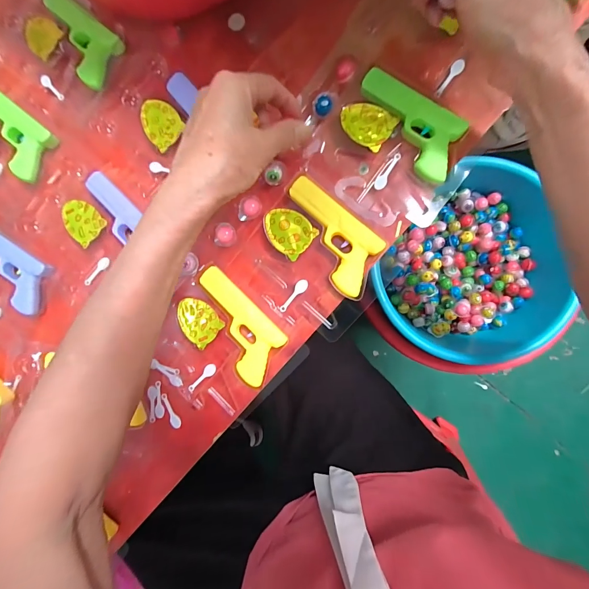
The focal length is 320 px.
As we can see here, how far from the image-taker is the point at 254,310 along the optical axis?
319 millimetres

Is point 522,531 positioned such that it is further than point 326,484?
Yes

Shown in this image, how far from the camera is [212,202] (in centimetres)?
22.0

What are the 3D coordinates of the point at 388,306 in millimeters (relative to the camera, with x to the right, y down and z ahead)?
(130, 17, 445)

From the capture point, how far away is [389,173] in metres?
0.312

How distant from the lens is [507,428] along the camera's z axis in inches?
35.52

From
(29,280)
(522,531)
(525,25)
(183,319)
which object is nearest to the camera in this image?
(525,25)

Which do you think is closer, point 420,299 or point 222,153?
point 222,153

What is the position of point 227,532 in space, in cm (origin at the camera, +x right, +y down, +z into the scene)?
(-14.4, 51.3, 69.4)

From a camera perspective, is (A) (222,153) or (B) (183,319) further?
(B) (183,319)

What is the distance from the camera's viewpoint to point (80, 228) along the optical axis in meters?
0.350

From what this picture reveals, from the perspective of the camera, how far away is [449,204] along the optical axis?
0.508m

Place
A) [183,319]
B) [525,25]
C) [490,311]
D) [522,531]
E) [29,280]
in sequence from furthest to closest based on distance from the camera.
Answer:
[522,531] → [490,311] → [29,280] → [183,319] → [525,25]

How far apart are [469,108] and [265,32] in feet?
0.745

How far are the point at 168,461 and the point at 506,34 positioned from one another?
46.5 centimetres

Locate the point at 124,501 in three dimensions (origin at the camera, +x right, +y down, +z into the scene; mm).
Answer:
(-192, 234, 364)

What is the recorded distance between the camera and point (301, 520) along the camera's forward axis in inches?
14.72

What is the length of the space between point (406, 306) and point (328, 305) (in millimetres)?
237

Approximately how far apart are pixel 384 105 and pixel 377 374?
0.354 metres

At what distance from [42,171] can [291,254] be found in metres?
0.307

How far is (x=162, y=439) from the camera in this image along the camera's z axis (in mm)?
344

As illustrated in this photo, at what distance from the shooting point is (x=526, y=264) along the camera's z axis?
493 mm

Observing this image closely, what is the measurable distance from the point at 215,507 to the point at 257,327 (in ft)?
1.911
